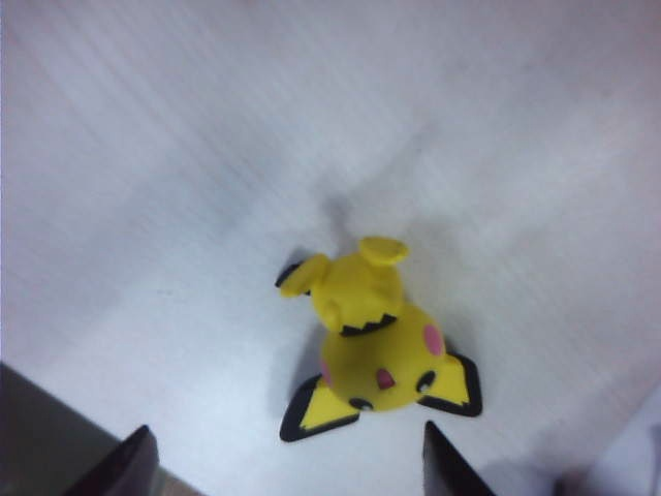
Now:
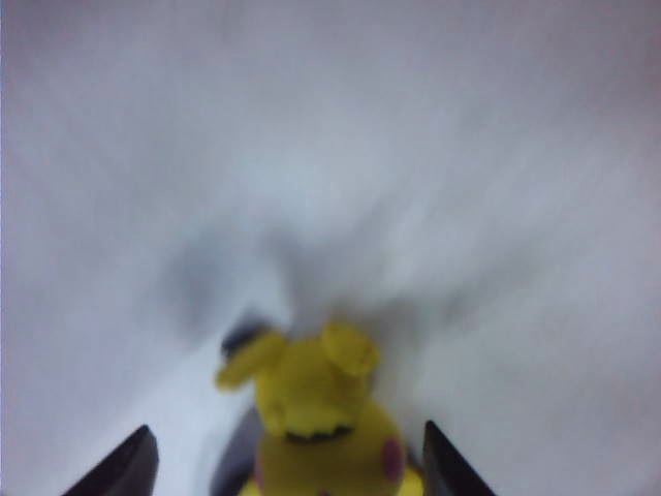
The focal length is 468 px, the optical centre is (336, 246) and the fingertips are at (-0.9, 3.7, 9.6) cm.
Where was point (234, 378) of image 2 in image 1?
[294, 290]
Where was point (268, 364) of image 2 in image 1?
[319, 276]
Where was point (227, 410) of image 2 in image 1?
[293, 330]
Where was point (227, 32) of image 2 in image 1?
out of view
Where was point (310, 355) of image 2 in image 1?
[353, 264]
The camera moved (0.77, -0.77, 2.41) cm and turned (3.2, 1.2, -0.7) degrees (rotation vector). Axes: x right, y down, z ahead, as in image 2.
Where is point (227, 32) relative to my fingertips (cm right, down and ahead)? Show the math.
Same point in image 1: out of view, so can't triangulate
Estimated depth ~ 9.2 cm
Right of the camera = (x - centre x) * depth / focal length = (227 - 336) * 9.2 / 468 = -2.1 cm
Down from the camera = (y - centre y) * depth / focal length = (32 - 246) * 9.2 / 468 = -4.2 cm
From the fingertips = (right, down, depth) - fingertips = (-2.1, -4.2, 9.2) - (-0.9, 3.7, 9.6) = (-1.2, -7.9, -0.4) cm
Between the fingers? no
